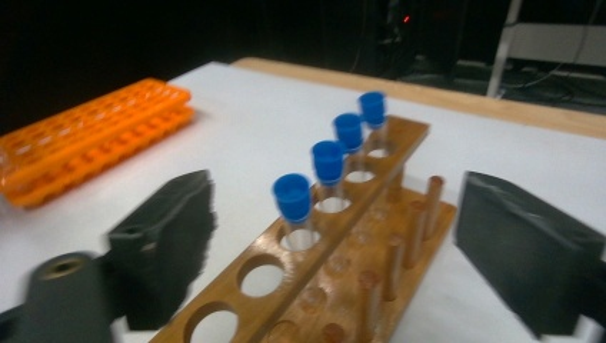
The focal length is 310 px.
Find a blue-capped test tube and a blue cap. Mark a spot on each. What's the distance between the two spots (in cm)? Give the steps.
Blue-capped test tube: at (370, 100), depth ≈ 18.5 cm
Blue cap: at (290, 186), depth ≈ 13.4 cm
Difference across the image ≈ 6.7 cm
Depth difference = 18.5 - 13.4 = 5.1 cm
Straight-line distance = sqrt(difference across the image^2 + depth difference^2) = sqrt(6.7^2 + 5.1^2) = 8.4 cm
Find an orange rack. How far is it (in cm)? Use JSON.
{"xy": [57, 152], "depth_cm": 34.9}
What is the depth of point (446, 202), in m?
0.281
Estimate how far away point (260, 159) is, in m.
0.371
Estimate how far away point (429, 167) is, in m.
0.321
